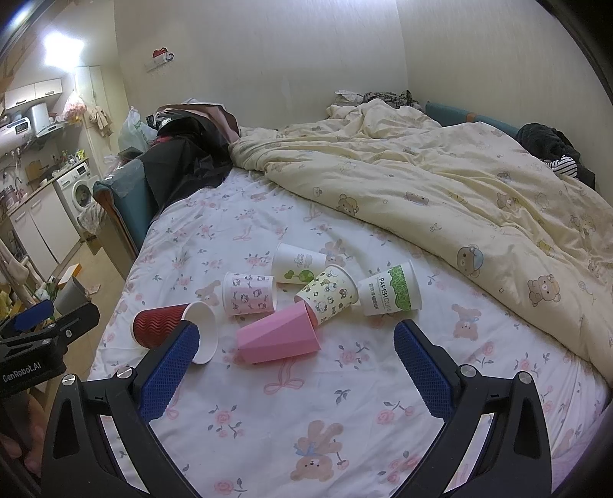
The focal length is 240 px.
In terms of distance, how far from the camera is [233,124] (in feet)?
3.682

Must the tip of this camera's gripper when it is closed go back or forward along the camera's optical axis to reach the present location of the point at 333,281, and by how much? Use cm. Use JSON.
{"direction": "forward", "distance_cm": 18.5}

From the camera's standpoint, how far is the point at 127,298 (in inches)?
15.00

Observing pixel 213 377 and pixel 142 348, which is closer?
pixel 213 377

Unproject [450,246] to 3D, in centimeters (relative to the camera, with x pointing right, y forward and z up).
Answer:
(25.5, 33.3, 1.3)

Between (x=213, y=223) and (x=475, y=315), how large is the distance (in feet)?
1.954

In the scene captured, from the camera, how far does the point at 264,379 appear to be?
0.889 ft

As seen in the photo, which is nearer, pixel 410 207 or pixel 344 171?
pixel 410 207

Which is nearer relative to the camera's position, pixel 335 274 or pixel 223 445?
pixel 223 445

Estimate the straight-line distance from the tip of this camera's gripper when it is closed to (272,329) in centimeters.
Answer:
15.4

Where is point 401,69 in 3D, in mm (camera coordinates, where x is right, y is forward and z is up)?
(761, 1195, 1349)

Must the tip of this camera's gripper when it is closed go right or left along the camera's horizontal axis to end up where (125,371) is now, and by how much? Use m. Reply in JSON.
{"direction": "left", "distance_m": 0.067}

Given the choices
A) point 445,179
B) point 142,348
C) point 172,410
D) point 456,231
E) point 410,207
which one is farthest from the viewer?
point 445,179

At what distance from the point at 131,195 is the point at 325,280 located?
1.850 feet

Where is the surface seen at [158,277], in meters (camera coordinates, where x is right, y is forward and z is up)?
(-0.293, 0.437, -0.047)

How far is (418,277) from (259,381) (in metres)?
0.291

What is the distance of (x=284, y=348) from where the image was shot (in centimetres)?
26.8

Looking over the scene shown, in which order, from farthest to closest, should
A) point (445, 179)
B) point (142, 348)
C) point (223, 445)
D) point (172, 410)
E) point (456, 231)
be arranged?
point (445, 179), point (456, 231), point (142, 348), point (172, 410), point (223, 445)

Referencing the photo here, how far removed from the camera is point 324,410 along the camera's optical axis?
229mm

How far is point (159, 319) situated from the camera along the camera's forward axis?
274mm

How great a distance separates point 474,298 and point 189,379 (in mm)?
444

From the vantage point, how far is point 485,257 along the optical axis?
28.9 centimetres

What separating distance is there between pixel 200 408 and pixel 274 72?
1720mm

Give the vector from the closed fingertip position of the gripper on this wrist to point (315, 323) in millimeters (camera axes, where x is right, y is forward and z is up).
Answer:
(23, 172, -54)

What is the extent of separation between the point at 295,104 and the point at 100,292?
182.5 centimetres

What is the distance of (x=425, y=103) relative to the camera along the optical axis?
117.2 centimetres

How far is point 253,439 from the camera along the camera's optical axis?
20.5 cm
